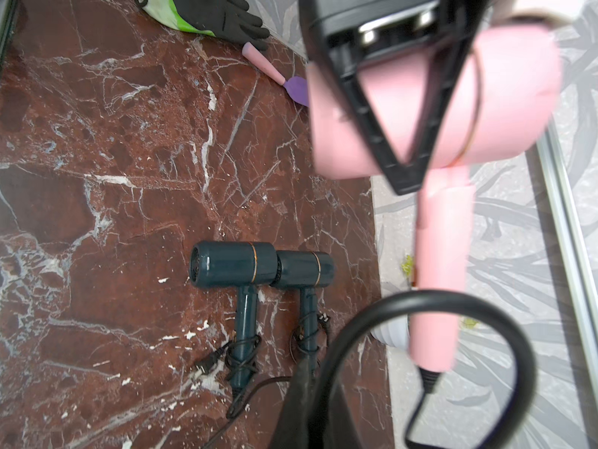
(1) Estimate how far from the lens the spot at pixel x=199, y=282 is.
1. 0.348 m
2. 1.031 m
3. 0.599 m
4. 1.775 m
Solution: 1
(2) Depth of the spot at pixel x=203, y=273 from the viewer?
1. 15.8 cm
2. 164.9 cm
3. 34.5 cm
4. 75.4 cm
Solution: 3
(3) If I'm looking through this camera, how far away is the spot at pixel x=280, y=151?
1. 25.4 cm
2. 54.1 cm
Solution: 2
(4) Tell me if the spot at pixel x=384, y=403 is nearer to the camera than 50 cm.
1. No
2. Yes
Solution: 1
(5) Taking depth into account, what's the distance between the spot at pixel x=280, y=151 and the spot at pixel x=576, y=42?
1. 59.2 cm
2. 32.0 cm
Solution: 1
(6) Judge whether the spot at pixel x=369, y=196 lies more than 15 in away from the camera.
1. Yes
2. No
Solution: 1
